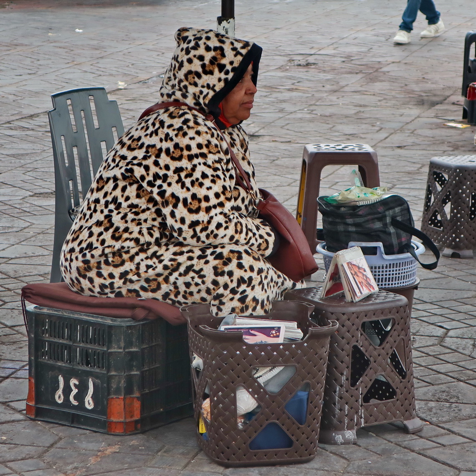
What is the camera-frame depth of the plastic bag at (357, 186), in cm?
705.9
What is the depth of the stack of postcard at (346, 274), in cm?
599.2
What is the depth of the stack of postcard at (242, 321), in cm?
541.4
